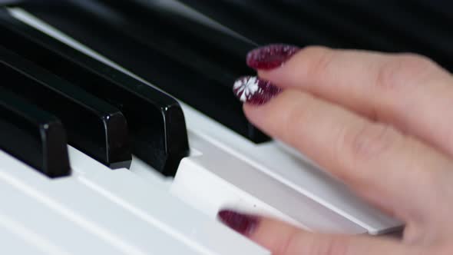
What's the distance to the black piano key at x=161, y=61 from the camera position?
37.2 cm
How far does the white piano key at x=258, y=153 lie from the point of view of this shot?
34.5 cm
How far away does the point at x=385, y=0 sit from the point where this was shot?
37.3 cm
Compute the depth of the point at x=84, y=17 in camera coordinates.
39.0 cm
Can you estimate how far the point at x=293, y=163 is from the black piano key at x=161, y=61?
5.6 cm
